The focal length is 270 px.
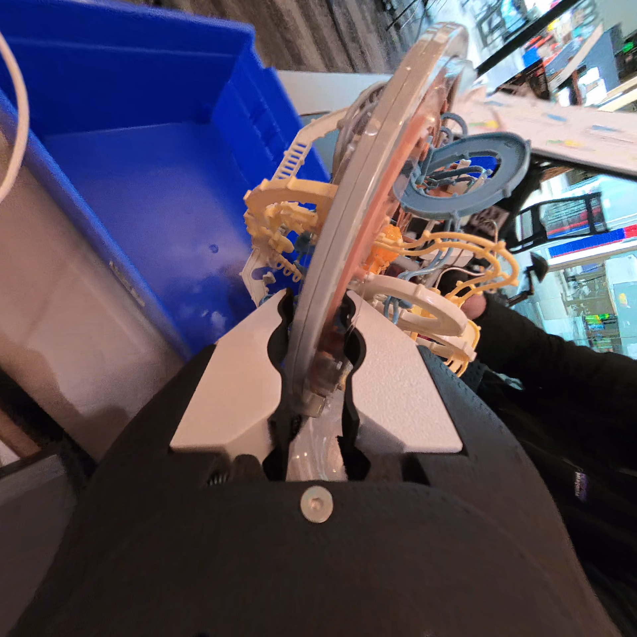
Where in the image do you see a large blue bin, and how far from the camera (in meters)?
(138, 172), 0.257 meters

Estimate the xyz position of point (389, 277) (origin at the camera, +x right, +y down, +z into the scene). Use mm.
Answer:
(33, -19, 124)

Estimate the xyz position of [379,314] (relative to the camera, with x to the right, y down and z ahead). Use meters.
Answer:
(0.025, -0.002, 0.109)

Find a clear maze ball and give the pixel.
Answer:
(362, 193)

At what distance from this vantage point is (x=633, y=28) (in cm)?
467.0

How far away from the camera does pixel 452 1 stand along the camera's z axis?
148.57 inches

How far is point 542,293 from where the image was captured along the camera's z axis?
4.296m

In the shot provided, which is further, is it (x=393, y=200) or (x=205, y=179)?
(x=205, y=179)

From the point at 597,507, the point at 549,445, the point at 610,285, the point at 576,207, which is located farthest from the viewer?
the point at 610,285

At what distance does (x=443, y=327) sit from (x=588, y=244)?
5.571 m

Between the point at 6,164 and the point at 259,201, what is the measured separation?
0.224 meters

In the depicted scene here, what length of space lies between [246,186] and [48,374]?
26.9 centimetres

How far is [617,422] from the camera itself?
43.0cm

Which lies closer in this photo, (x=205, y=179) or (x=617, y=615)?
(x=205, y=179)

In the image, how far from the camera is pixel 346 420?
0.076 m

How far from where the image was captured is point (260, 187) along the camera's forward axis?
125mm

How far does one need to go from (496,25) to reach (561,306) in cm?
469.3

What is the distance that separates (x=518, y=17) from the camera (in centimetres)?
410.3

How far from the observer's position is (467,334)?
0.500ft
